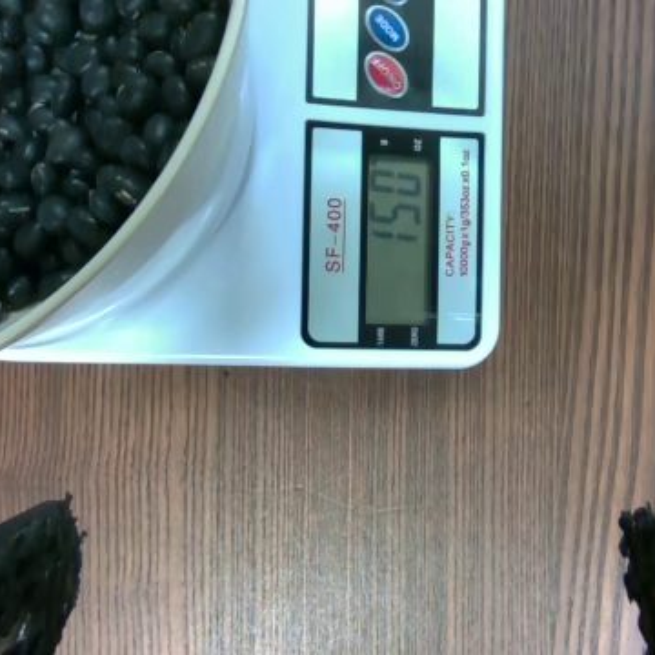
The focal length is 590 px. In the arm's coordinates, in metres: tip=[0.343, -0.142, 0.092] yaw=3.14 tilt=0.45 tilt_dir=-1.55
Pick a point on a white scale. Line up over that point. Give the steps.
White scale: pixel (342, 273)
Where the gripper would land: (367, 426)
Offset right in the picture ≈ -0.008 m
Offset up in the picture ≈ 0.049 m
Picture right, in the arm's axes = (cos(yaw), sin(yaw)) = (cos(3.14), sin(3.14)) = (-1.000, 0.002)
Picture up, in the arm's axes = (-sin(yaw), cos(yaw)) = (-0.002, -1.000)
Move = offset right * picture right + offset up * picture up = -0.008 * (-1.000, 0.002) + 0.049 * (-0.002, -1.000) = (0.008, -0.049) m
Target = tip + move = (0.343, -0.142) + (0.008, -0.049) = (0.351, -0.191) m
Distance to move = sqrt(0.008^2 + (-0.049)^2) = 0.050 m
Lined up already (within 0.02 m)? 0.050 >= 0.02, so no
